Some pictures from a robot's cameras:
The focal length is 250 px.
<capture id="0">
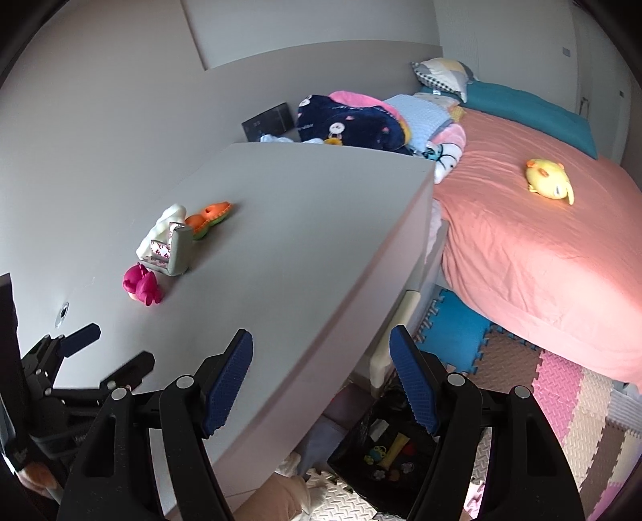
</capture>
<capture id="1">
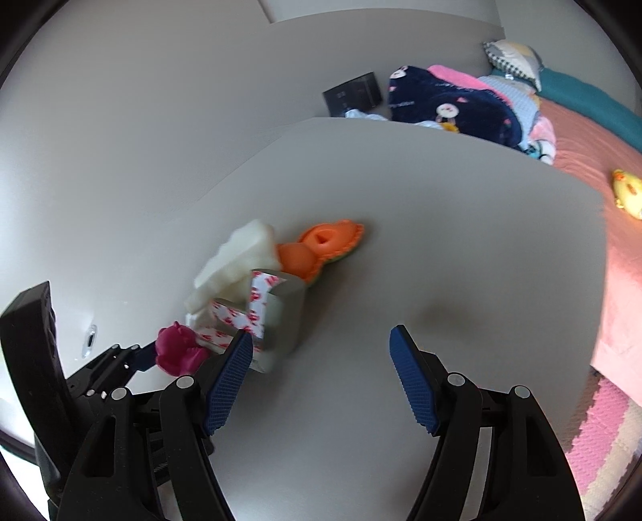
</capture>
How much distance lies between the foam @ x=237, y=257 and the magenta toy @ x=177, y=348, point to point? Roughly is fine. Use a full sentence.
The distance from the foam @ x=237, y=257 to the magenta toy @ x=177, y=348 is 3 in.

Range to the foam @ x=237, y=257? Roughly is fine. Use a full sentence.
In camera coordinates, the foam @ x=237, y=257 has a depth of 6 in.

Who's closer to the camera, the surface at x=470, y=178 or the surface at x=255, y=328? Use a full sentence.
Weighing the surface at x=470, y=178 against the surface at x=255, y=328 for camera distance, the nearer is the surface at x=255, y=328.

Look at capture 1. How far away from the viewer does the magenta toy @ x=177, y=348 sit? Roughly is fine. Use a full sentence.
The camera sees the magenta toy @ x=177, y=348 at a depth of 5 in.

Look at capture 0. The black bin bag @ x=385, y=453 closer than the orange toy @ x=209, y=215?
no

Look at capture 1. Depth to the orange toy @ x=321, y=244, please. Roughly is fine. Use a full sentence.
The z-distance from the camera to the orange toy @ x=321, y=244 is 7 in.

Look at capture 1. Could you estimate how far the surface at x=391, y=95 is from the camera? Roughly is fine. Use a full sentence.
Looking through the camera, the surface at x=391, y=95 is about 17 in away.

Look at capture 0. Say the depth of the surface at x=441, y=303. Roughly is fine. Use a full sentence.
The distance between the lens and the surface at x=441, y=303 is 37 in.

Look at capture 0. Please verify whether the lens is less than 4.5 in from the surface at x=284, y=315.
no

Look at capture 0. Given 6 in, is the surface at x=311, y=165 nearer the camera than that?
no

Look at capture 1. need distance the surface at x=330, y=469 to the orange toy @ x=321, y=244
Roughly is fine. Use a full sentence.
The surface at x=330, y=469 and the orange toy @ x=321, y=244 are 6 in apart.

